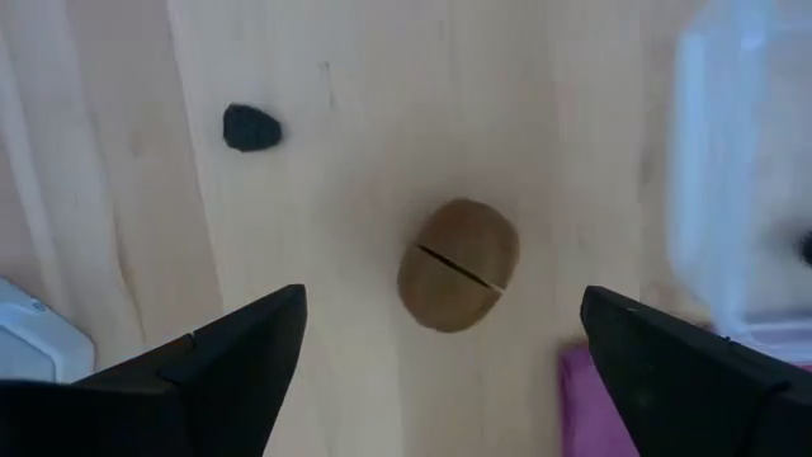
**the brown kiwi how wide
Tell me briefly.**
A grasp on the brown kiwi requires a jaw opening of about 46 millimetres.

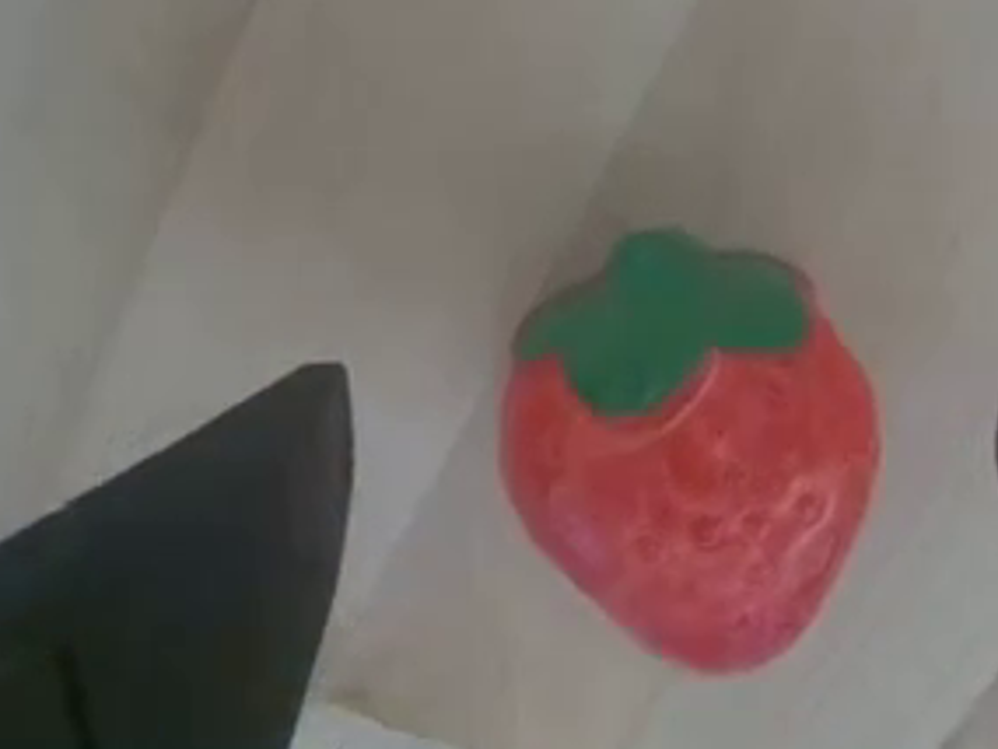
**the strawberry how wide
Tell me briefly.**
A grasp on the strawberry requires a jaw opening of about 42 millimetres.

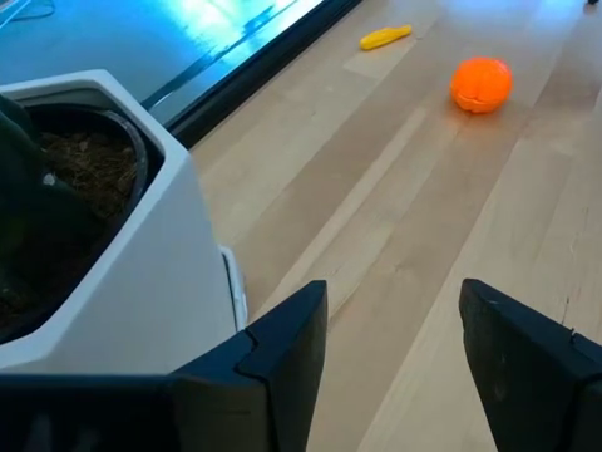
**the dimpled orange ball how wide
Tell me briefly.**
A grasp on the dimpled orange ball requires a jaw opening of about 51 millimetres.

